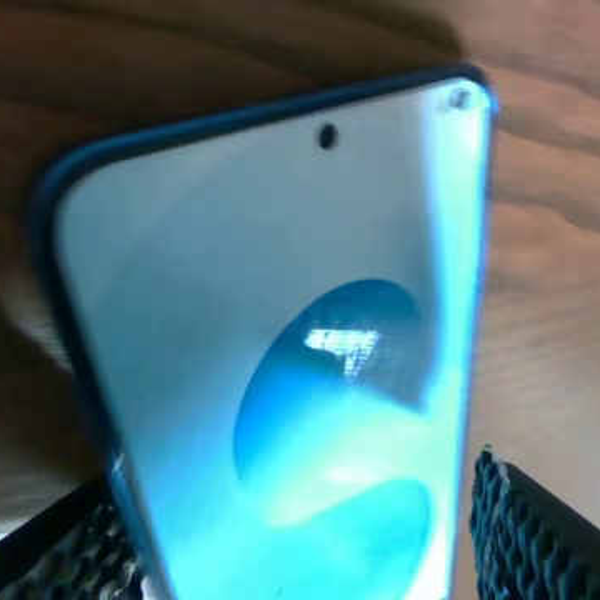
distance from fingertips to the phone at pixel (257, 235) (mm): 48
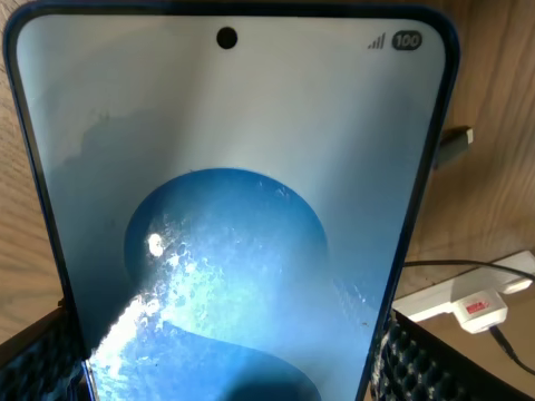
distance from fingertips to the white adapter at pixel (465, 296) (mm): 415
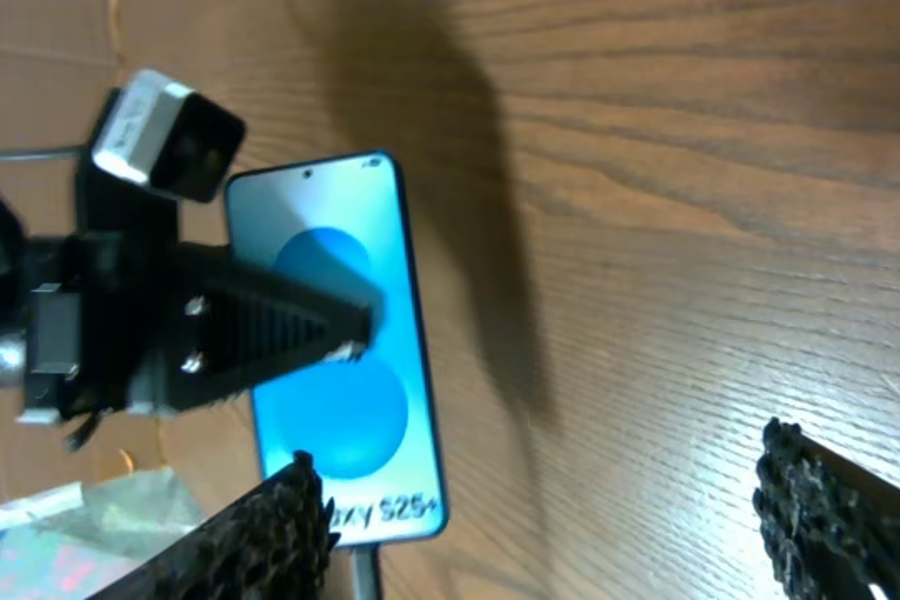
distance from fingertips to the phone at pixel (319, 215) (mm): 163
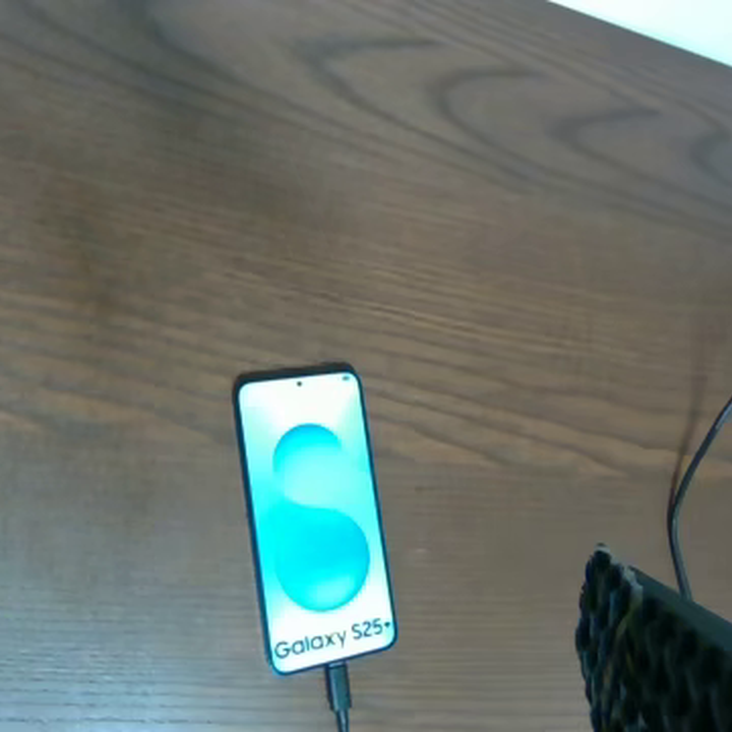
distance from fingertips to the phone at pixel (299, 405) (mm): 274
